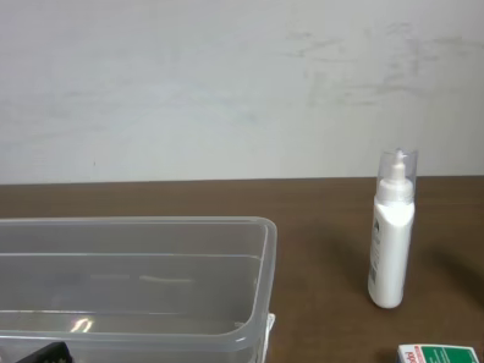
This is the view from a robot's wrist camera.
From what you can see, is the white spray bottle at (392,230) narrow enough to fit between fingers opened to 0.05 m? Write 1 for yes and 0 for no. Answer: 1
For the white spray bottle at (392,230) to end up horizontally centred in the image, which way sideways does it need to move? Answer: Left
